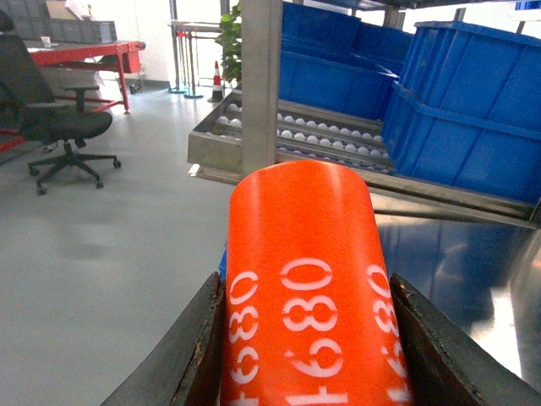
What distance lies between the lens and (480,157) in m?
0.746

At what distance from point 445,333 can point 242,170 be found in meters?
0.655

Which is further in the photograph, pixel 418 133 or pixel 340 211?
pixel 418 133

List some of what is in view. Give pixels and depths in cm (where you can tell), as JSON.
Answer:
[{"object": "capacitor", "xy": [304, 280], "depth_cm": 7.7}, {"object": "grey floor", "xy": [111, 255]}, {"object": "office chair", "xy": [55, 123]}, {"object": "red table", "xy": [85, 55]}]

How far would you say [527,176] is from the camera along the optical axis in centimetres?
74.7

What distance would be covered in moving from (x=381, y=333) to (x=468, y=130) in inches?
30.64

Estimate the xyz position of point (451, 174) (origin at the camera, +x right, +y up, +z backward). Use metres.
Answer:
(0.403, 0.082, -0.776)

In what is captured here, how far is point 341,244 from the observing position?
81mm

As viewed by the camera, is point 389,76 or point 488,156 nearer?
point 488,156

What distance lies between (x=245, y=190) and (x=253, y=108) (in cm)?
57.7

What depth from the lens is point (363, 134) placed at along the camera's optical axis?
3.637ft

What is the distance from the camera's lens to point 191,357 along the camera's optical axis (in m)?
0.066

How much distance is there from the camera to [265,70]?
60.3 centimetres

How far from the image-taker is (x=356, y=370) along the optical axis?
0.069 metres

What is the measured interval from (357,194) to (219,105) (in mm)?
963

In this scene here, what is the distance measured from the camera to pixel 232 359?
7.4 centimetres

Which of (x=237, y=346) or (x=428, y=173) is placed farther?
(x=428, y=173)

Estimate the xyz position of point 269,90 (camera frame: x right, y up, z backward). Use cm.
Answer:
(-1.2, 21.9, -62.3)
